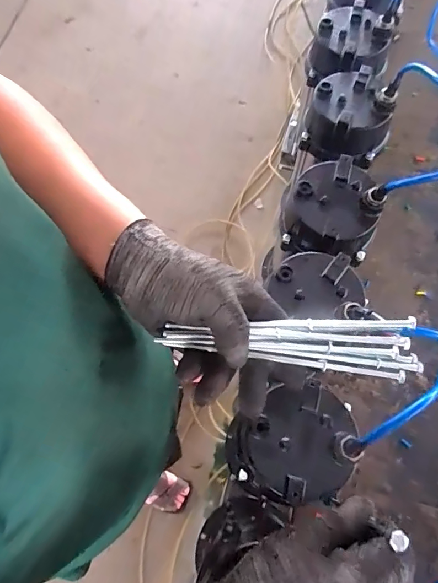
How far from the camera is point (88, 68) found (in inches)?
78.07

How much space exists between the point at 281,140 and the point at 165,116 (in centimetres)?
60.4

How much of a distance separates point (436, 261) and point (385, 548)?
604 mm

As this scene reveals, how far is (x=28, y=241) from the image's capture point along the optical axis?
11.08 inches

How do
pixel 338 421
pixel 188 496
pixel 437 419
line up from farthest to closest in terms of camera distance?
pixel 188 496 → pixel 437 419 → pixel 338 421

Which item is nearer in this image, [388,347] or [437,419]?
[388,347]

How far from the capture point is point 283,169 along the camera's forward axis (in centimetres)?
173.3

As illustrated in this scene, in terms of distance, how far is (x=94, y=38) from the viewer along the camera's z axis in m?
1.97

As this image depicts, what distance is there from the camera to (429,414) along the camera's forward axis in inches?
25.55

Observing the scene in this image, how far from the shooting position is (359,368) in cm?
32.8

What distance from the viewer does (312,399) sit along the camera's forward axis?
1.371 ft

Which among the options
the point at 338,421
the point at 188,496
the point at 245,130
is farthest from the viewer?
the point at 245,130

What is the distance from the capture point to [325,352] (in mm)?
331

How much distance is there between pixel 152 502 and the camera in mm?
1284

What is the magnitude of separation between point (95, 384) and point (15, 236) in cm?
12.6

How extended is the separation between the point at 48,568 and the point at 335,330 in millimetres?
299

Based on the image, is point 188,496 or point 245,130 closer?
point 188,496

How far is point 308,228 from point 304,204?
0.098ft

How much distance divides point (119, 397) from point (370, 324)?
212 millimetres

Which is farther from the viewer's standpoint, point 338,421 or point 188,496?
point 188,496

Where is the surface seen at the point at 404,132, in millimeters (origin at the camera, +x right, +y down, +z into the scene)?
(363, -312, 819)

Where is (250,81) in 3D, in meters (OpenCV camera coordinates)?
(0.143, -0.967, 1.918)

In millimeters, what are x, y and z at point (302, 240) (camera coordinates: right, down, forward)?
(106, -65, 529)
